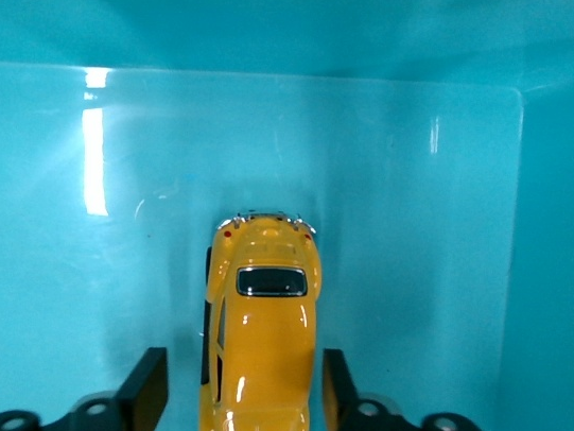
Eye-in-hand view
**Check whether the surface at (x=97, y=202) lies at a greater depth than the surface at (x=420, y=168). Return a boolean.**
False

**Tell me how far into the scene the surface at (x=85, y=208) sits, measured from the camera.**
~16.3 cm

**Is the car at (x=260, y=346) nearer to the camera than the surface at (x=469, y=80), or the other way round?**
The car at (x=260, y=346)

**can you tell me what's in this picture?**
a yellow toy beetle car sits in a glossy blue container, with two black gripper fingers on either side near the bottom of the view.

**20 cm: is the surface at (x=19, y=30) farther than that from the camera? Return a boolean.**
False

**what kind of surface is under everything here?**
a shiny blue plastic bin

